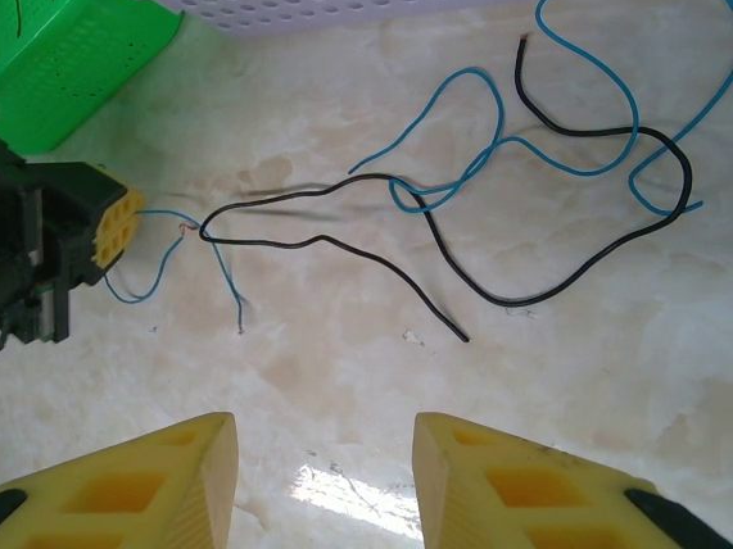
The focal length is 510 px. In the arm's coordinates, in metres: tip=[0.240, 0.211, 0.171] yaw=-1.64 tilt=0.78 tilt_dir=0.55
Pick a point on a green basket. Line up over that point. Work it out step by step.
Green basket: at (30, 86)
Going straight down, the gripper lands at: (497, 369)
Gap right in the picture ≈ -0.256 m
Gap up in the picture ≈ 0.170 m
Picture right, in the arm's axes = (cos(yaw), sin(yaw)) = (cos(-1.64), sin(-1.64)) = (-0.069, -0.998)
Picture up, in the arm's axes = (-sin(yaw), cos(yaw)) = (0.998, -0.069)
Move = gap right · picture right + gap up · picture up = -0.256 · (-0.069, -0.998) + 0.170 · (0.998, -0.069) = (0.187, 0.244) m
Target = tip + move = (0.240, 0.211) + (0.187, 0.244) = (0.427, 0.455) m
Length of the move = √(0.187² + 0.244²) = 0.307 m
Lined up before moving (within 0.02 m)? 0.307 ≥ 0.02, so no
